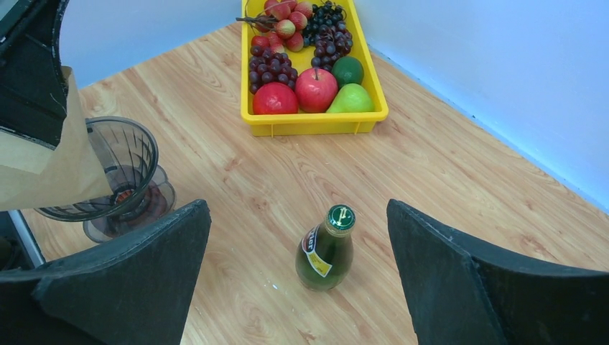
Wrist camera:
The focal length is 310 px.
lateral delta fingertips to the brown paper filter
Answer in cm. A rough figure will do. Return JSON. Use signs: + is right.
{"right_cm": -18}
